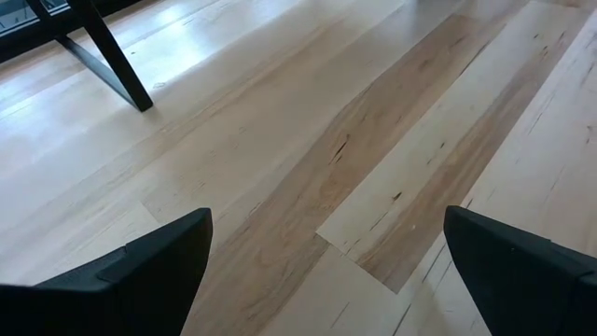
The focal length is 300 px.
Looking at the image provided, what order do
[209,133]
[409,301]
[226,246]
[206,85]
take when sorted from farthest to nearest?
[206,85], [209,133], [226,246], [409,301]

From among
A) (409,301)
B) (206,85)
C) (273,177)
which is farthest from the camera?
(206,85)

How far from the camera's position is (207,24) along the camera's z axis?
29.9cm

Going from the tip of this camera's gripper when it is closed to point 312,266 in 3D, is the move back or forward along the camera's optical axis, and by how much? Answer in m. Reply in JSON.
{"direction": "forward", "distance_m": 0.026}

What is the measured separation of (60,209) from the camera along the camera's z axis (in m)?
0.173

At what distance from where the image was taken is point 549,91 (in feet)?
0.612

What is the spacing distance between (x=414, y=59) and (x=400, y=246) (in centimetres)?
15.2

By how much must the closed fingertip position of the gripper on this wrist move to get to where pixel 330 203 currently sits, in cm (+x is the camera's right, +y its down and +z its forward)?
(0.5, -0.2, 4.5)

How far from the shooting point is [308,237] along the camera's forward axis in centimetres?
14.4

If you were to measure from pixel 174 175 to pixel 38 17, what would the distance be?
281 millimetres

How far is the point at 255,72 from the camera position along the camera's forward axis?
9.31 inches

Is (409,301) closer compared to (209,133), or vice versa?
(409,301)

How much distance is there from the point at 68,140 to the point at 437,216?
9.57 inches

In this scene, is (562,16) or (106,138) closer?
(106,138)

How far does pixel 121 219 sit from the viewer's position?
0.164 m

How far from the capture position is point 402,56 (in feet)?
0.746

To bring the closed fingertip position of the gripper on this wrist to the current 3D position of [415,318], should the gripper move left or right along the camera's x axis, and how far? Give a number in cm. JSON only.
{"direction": "right", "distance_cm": 3.5}

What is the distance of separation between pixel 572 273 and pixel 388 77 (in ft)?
0.578

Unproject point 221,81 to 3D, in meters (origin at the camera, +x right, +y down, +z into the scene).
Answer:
(-0.061, -0.069, 0.234)

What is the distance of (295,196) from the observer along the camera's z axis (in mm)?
160

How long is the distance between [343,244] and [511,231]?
7.1cm

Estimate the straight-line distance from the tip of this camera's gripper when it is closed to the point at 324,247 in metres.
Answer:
0.035

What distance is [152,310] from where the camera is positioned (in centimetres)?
7.2

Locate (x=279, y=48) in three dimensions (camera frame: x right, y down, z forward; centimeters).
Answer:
(-1.8, -10.4, 25.5)

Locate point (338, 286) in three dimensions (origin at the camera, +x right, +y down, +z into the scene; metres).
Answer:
(0.016, 0.049, 0.129)

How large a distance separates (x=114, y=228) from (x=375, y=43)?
224 mm

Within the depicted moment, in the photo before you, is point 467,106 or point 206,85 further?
point 206,85
